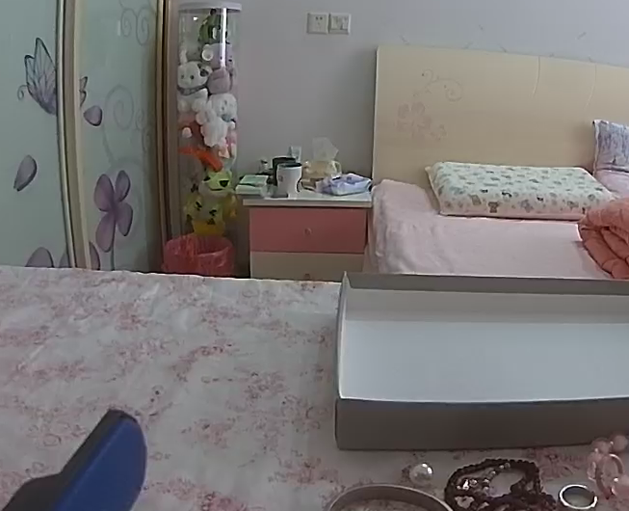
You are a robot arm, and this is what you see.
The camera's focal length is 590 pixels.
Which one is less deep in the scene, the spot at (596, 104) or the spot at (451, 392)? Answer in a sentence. The spot at (451, 392) is closer.
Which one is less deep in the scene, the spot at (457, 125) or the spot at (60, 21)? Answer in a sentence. The spot at (60, 21) is closer.
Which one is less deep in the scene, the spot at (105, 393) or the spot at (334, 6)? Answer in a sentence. The spot at (105, 393) is closer.
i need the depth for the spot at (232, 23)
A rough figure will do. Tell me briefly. Somewhere near 2.2 m.
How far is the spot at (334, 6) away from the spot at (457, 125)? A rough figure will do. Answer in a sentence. I get 0.7 m.
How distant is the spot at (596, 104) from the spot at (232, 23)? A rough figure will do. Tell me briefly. 1.5 m or so.
